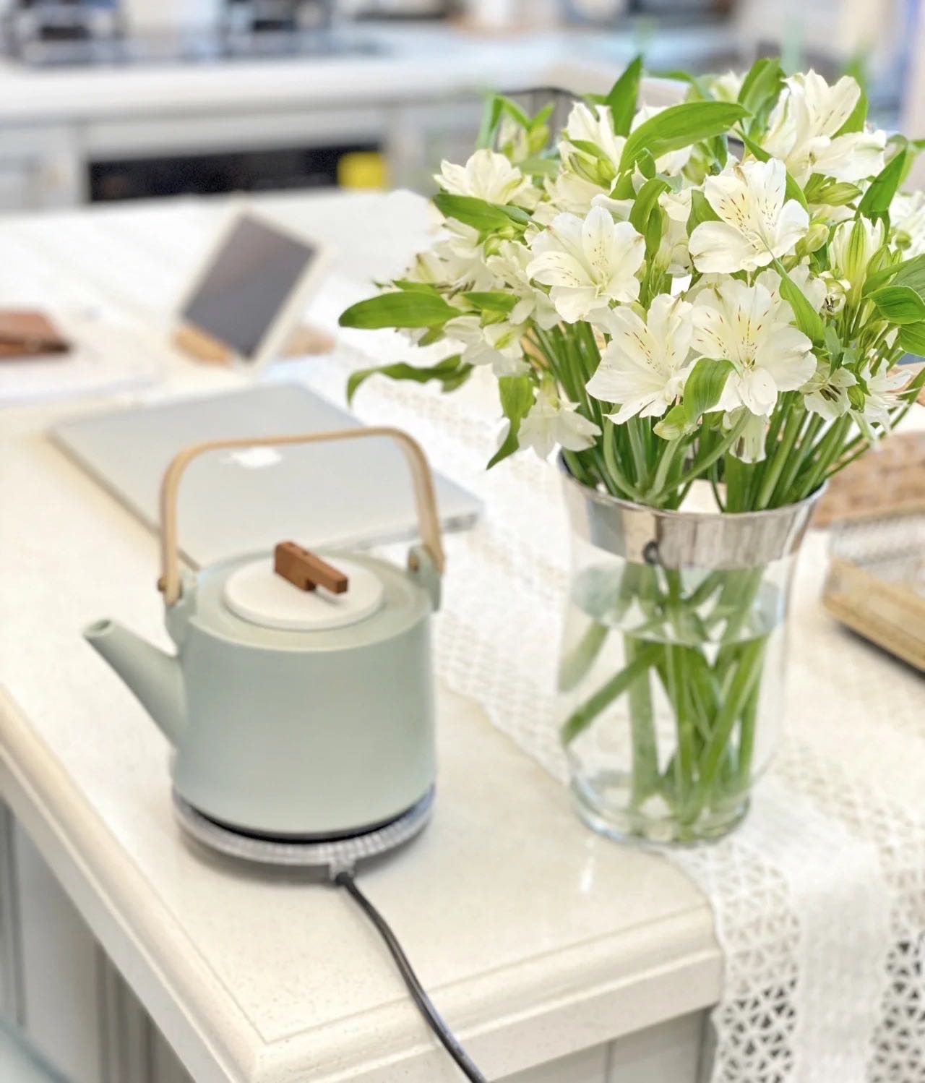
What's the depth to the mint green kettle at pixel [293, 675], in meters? Looks like 1.300 m.
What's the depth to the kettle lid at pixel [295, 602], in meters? Looks like 1.339 m.
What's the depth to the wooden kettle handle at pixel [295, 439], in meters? Looks like 1.395 m.
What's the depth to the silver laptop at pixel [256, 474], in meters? Looks like 1.847 m.
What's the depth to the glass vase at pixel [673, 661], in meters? Looks like 1.338 m.
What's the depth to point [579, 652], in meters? Looks like 1.380 m.
